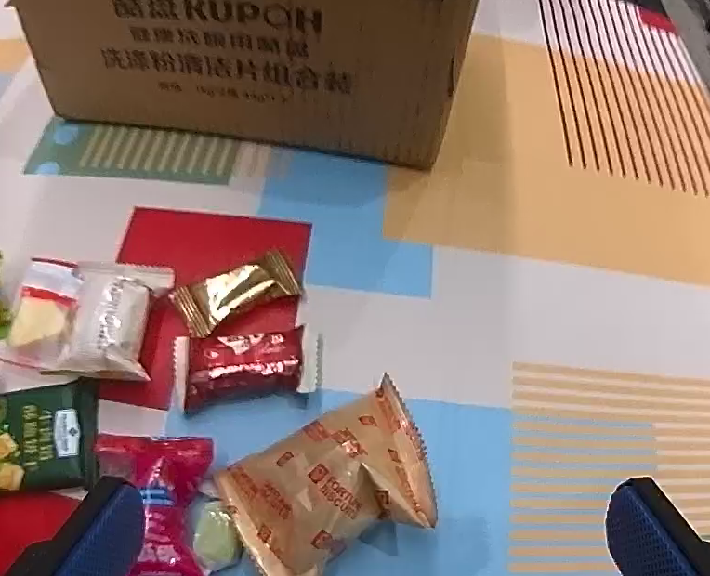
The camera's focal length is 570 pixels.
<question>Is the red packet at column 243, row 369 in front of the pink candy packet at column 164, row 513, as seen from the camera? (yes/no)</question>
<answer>No</answer>
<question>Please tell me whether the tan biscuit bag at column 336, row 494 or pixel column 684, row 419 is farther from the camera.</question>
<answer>Pixel column 684, row 419</answer>
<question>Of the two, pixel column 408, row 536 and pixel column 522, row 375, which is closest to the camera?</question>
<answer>Pixel column 408, row 536</answer>
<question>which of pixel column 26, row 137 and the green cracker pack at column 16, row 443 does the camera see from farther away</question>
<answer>Pixel column 26, row 137</answer>
